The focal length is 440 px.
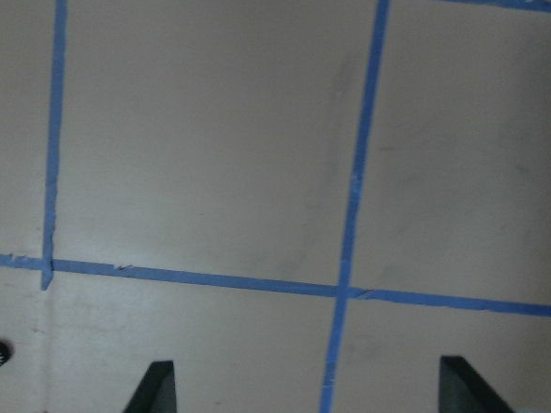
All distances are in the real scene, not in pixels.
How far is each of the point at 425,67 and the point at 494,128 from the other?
0.074 meters

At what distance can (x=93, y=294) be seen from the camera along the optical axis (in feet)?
1.190

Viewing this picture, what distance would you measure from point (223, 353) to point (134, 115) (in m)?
0.211

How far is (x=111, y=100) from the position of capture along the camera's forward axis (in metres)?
0.342

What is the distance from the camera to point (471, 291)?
0.366 meters

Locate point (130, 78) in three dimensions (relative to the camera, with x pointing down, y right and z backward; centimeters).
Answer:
(-10.1, -11.3, -34.0)

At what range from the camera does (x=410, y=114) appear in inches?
13.64

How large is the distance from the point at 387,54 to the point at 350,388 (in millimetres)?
279

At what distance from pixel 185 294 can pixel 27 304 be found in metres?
0.134

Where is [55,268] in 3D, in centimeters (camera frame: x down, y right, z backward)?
(5.2, -18.3, -35.9)

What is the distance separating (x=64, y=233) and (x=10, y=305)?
0.079 m

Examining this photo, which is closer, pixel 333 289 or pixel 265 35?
pixel 265 35

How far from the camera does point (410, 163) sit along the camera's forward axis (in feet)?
1.154

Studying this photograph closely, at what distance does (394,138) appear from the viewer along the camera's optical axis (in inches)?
13.73

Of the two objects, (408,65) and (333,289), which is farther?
(333,289)

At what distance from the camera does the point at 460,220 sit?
1.175 feet

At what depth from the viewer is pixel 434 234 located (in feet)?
1.180

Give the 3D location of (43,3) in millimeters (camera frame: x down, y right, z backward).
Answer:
(-156, -178, -332)

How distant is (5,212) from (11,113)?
80mm

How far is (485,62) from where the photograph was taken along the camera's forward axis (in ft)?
1.121
